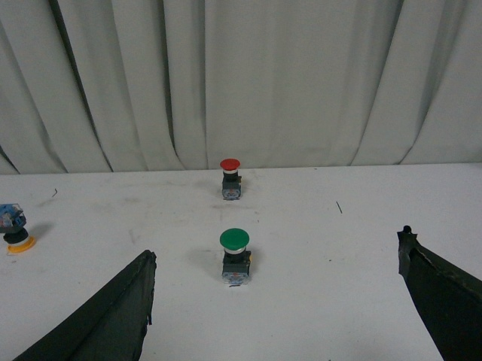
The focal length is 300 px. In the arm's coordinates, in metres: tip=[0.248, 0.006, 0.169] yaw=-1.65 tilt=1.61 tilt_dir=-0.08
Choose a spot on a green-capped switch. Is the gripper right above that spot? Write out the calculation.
Green-capped switch: pixel (234, 256)
Going straight down, the gripper lands: below the picture
Error right in the picture ≈ -0.022 m
Error up in the picture ≈ 0.218 m
Picture right, in the arm's axes = (cos(yaw), sin(yaw)) = (cos(-1.65), sin(-1.65)) = (-0.079, -0.997)
Picture up, in the arm's axes = (-sin(yaw), cos(yaw)) = (0.997, -0.079)
Move = error right × picture right + error up × picture up = -0.022 × (-0.079, -0.997) + 0.218 × (0.997, -0.079) = (0.219, 0.005) m
Target = tip + move = (0.248, 0.006) + (0.219, 0.005) = (0.467, 0.011) m
Length of the move = √(0.219² + 0.005²) = 0.219 m
Lined up (within 0.02 m)? 0.219 ≥ 0.02, so no
